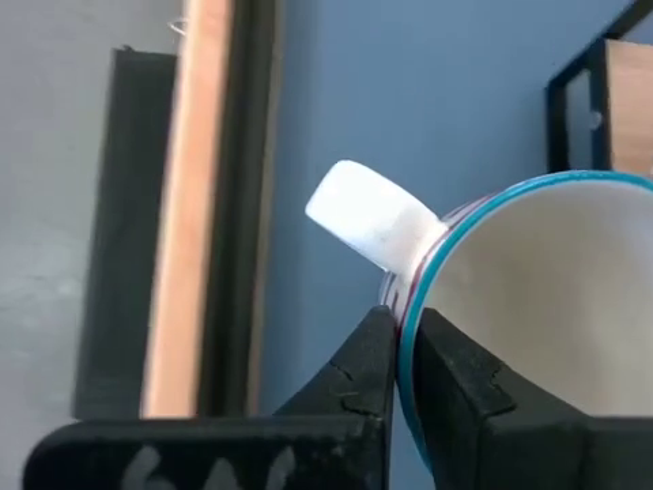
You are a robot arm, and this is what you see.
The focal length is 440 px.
> Any white handle in view? Return a boolean.
true
> How much further from the camera does the surface at <646, 117> appear to be than the surface at <354, 336>, in inches?
3.2
> Checking: how far is the surface at <644, 196> from my camera right now, in inches?
3.8
